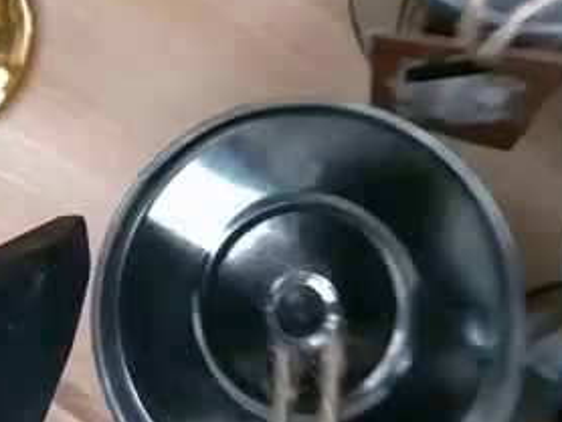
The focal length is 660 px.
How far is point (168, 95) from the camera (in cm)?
21.6
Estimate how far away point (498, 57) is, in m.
0.120
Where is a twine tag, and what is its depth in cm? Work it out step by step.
Location: (472, 97)
Opposite edges: (372, 79), (545, 102)
Apparent size = sqrt((545 - 372)**2 + (102 - 79)**2) = 175 px
True size ~ 3.5 cm
Depth = focal length * true size / apparent size = 660 * 3.5 / 175 = 13.2 cm
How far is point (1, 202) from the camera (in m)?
0.217
